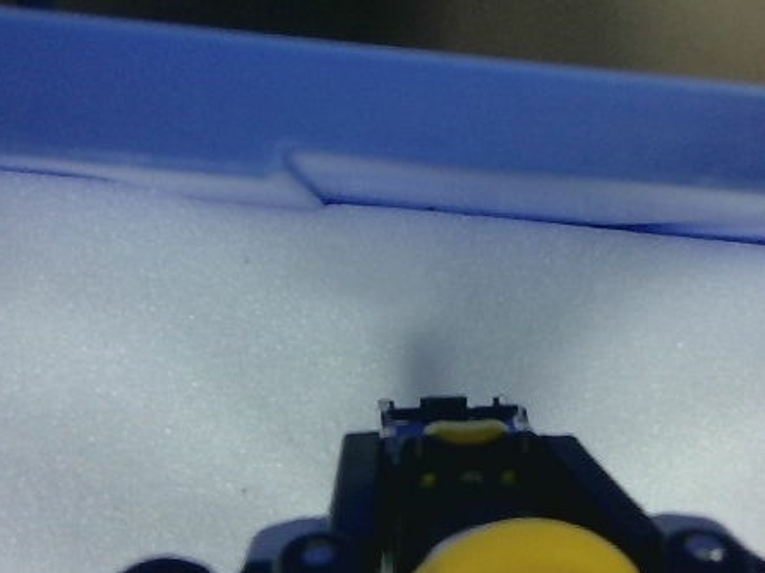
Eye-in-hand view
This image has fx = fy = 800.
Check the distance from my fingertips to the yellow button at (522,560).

5.3 cm

